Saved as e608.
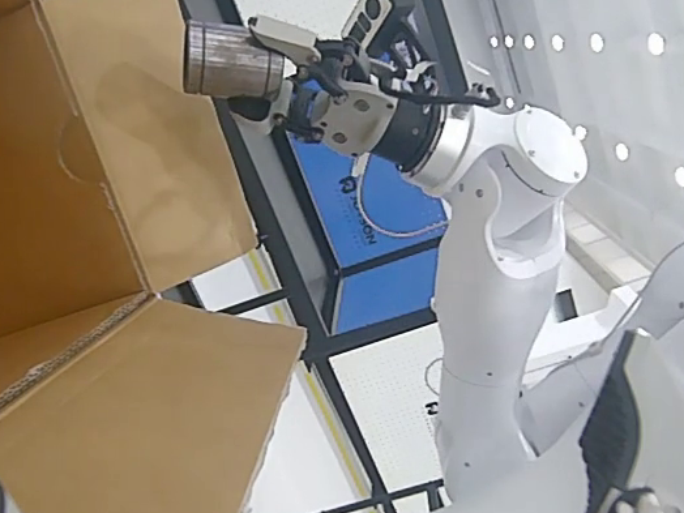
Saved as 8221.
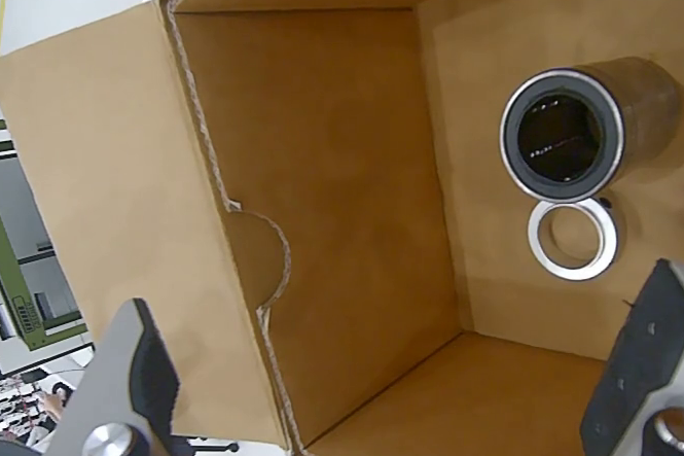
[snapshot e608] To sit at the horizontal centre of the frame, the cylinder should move right.
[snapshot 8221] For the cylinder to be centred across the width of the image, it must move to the left.
